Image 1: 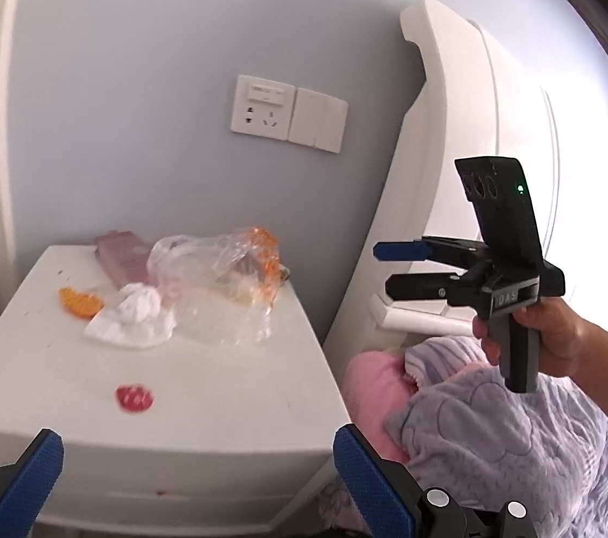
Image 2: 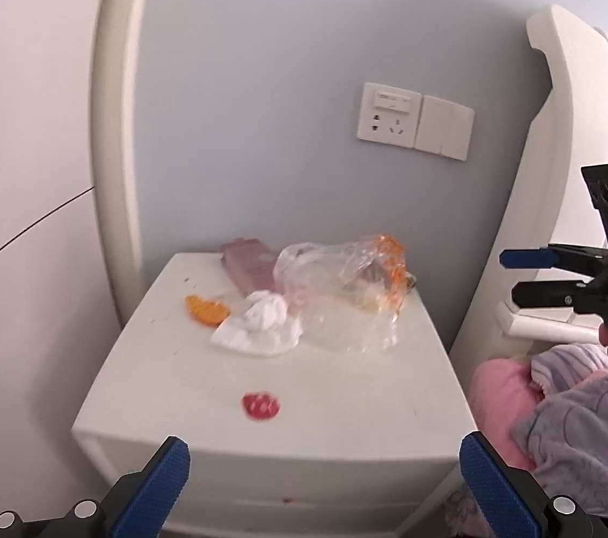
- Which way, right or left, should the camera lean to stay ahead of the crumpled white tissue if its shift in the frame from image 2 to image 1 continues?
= left
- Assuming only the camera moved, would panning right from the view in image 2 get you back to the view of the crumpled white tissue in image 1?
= yes
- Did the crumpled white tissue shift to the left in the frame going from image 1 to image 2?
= no
